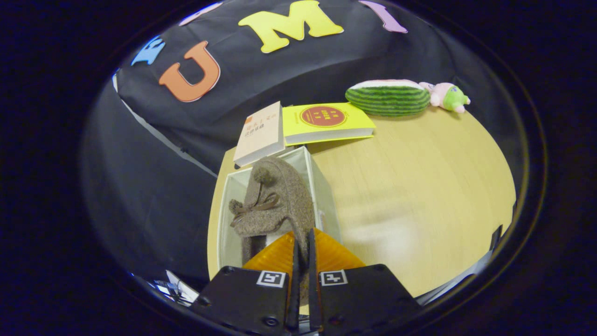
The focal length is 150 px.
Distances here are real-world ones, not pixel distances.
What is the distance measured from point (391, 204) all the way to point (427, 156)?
7.53 inches

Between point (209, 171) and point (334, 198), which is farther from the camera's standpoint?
point (209, 171)

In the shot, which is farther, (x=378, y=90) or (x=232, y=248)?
(x=378, y=90)

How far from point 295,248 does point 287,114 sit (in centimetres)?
42.7

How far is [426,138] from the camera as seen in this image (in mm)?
324

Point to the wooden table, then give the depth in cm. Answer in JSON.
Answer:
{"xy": [419, 186], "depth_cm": 26.2}

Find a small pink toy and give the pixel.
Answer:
(445, 97)

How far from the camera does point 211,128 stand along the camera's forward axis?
2.179ft

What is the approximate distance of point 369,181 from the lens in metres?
0.334

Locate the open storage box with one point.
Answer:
(322, 186)

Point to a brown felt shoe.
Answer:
(275, 200)

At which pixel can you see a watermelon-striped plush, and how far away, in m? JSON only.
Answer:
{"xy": [387, 98], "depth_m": 0.335}

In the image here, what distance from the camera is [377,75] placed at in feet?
1.540

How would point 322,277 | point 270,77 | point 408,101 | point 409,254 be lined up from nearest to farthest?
point 322,277 → point 409,254 → point 408,101 → point 270,77

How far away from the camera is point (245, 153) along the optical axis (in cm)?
40.7

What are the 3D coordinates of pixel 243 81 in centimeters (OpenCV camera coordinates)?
(-24.9, -42.4, 48.3)

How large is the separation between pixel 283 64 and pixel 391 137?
0.503 m

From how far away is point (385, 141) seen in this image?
388 millimetres

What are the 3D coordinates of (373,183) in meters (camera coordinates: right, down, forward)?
(0.167, 0.037, 0.326)

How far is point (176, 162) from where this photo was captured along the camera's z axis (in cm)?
67.9

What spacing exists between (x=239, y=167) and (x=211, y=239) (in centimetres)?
35.0

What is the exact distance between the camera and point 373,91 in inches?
13.67
